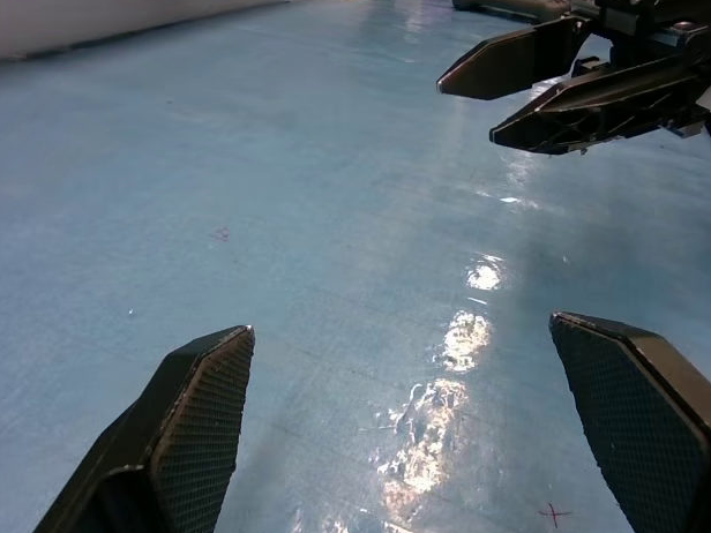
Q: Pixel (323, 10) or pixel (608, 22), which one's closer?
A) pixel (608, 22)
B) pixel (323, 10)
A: A)
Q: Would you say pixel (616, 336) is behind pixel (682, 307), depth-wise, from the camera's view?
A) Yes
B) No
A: B)
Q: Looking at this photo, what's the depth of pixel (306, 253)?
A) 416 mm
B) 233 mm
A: B)
